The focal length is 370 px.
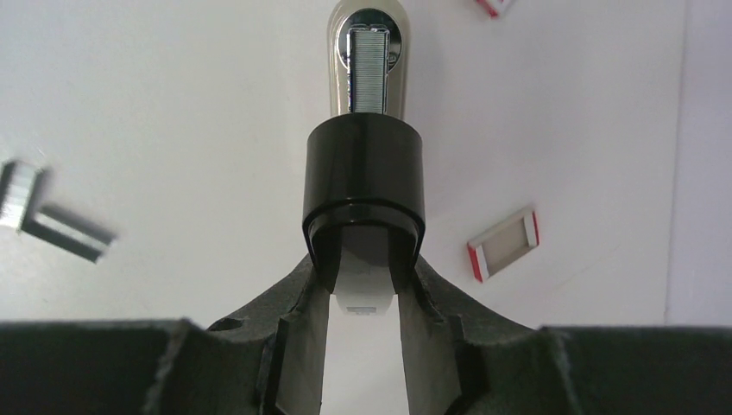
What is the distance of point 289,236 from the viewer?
9.71 inches

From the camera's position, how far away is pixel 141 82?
189 millimetres

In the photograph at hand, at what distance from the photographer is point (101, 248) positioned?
20.3 centimetres

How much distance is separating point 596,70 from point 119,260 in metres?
0.379

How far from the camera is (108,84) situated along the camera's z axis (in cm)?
18.3

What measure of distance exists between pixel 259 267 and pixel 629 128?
357mm

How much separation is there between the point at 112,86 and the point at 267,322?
17.6 centimetres

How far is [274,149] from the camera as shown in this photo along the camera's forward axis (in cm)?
22.5

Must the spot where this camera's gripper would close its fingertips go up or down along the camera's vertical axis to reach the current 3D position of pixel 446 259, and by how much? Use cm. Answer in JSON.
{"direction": "down", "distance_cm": 2.6}

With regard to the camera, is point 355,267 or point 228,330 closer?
point 228,330

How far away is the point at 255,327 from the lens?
2.78 inches

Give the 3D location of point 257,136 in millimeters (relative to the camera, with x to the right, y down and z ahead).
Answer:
(-66, -42, 219)

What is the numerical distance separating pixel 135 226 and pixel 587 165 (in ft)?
1.195

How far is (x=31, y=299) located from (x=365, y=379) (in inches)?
9.14

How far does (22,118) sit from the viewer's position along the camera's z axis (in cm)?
17.4

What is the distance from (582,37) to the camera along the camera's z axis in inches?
11.62

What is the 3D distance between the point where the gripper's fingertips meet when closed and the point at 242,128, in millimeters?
116

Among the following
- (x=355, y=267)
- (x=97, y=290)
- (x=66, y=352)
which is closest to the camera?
(x=66, y=352)

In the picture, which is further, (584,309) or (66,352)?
(584,309)

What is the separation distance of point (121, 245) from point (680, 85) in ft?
1.615

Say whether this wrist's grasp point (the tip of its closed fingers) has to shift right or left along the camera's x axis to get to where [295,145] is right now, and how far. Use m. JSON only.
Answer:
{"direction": "left", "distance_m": 0.044}

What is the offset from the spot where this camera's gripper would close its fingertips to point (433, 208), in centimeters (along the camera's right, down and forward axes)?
(5.2, -1.6, 13.8)

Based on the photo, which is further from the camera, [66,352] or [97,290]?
[97,290]

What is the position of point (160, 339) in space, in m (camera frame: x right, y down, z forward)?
(-0.018, 0.012, 0.032)

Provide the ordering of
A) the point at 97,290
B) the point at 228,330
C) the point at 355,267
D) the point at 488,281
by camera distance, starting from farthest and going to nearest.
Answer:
the point at 488,281, the point at 97,290, the point at 355,267, the point at 228,330

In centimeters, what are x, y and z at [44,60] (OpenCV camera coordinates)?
(-15.1, -6.9, 17.1)

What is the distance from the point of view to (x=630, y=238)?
0.406m
